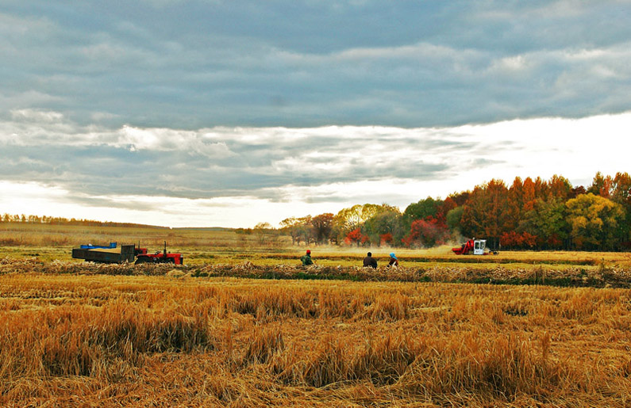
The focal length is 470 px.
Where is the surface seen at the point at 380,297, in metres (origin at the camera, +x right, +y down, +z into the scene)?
(2.08, 2.99, 15.05)

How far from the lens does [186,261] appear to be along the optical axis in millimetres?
40156

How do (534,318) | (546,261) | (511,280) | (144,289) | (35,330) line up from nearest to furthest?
(35,330) < (534,318) < (144,289) < (511,280) < (546,261)

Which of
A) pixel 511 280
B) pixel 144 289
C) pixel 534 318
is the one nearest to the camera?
pixel 534 318

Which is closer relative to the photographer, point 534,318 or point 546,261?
point 534,318

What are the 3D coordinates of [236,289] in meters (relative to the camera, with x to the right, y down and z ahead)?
(-2.96, 3.23, 17.80)

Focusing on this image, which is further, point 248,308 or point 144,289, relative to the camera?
point 144,289

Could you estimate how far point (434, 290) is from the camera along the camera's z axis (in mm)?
19016

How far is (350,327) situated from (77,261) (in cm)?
3000

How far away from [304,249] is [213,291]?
5887cm

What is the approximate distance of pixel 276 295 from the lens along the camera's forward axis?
1469cm

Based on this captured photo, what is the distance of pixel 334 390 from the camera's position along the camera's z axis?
6.75 meters

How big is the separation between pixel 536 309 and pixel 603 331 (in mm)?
2686

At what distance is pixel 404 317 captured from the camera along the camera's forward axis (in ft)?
43.8

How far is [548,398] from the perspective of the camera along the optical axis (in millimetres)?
6449

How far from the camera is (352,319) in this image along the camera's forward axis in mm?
13062

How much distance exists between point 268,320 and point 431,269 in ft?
55.6

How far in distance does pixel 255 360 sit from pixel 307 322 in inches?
193

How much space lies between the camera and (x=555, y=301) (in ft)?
54.6

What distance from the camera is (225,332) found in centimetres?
990

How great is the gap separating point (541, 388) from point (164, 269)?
2540cm

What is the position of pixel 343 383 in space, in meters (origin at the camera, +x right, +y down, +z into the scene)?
(0.41, 2.67, 6.99)
